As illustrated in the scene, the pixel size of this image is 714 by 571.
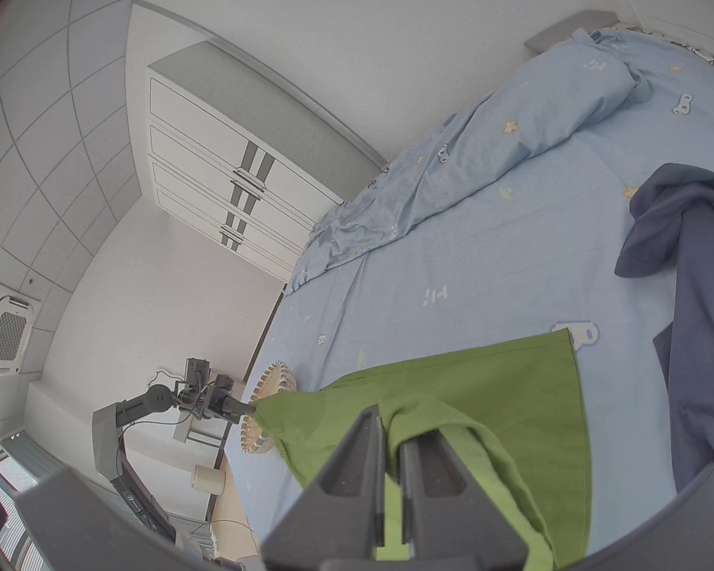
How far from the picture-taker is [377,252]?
67.0 cm

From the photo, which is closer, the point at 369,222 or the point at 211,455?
the point at 369,222

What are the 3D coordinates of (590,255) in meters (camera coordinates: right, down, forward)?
(0.268, -0.036, 0.190)

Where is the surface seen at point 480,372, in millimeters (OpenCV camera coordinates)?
(144, 104, 244)

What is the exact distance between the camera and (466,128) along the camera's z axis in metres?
0.47

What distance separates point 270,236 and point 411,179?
1.60 metres

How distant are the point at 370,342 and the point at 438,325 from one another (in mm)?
169

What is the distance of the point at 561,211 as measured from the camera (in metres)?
0.25

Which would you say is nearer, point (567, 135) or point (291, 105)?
point (567, 135)

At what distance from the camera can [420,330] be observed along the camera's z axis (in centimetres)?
37.7

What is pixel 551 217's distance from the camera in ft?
0.84

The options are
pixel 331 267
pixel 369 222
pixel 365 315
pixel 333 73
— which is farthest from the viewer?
pixel 333 73

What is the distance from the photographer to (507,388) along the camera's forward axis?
0.21m

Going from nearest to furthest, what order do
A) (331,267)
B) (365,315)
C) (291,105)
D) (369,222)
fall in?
(365,315)
(369,222)
(331,267)
(291,105)

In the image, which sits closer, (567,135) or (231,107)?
(567,135)

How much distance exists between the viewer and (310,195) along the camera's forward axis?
139.8 cm

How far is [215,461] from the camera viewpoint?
270.5 cm

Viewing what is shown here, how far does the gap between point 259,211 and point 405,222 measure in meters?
1.45

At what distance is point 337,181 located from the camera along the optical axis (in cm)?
135.1

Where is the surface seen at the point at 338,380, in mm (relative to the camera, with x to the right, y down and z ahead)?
(-42, 203, 483)

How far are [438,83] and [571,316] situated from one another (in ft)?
4.69

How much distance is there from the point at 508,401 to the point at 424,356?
6.00 inches

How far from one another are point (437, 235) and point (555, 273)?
27.1 cm
